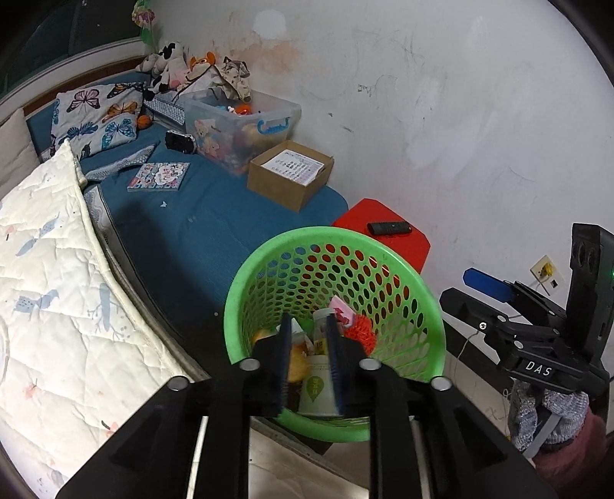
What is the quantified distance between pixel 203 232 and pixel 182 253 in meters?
0.086

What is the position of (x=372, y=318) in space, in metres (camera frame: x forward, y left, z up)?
(0.385, -0.114, -0.098)

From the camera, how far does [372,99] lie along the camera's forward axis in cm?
61.5

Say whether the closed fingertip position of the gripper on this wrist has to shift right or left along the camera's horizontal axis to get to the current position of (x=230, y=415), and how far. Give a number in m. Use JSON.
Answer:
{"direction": "left", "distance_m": 0.020}

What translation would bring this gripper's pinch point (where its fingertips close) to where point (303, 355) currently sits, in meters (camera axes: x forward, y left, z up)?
(0.183, 0.003, -0.098)

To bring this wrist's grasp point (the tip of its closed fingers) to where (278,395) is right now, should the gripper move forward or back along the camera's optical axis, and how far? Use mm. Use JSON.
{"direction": "back", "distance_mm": 64}

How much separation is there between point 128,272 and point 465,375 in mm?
1408

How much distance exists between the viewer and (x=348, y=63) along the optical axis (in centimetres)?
57.4

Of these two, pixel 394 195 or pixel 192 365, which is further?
pixel 394 195

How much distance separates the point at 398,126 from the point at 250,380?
79.1cm

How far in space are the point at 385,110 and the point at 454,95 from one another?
0.781 ft

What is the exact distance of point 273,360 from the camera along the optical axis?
0.269ft

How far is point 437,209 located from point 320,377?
26.65 inches

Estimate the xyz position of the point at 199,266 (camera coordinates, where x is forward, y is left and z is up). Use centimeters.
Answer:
(54.2, 26.3, -1.4)

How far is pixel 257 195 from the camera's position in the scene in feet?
2.456

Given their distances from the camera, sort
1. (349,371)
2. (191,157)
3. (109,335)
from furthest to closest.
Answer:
(191,157) → (109,335) → (349,371)

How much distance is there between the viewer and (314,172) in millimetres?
798

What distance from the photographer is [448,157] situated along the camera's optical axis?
0.582 metres

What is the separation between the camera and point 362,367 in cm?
7.5

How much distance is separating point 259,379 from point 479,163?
78.2 cm

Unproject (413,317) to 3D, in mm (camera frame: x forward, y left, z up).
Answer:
(310, -156, -82)

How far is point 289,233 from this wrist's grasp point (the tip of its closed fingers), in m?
0.183

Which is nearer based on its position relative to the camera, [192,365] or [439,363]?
[192,365]

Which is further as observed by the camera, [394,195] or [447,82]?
[394,195]

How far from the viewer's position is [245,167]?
2.551 feet

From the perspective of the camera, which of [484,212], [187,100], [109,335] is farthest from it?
[187,100]

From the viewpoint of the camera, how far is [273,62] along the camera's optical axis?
0.702 metres
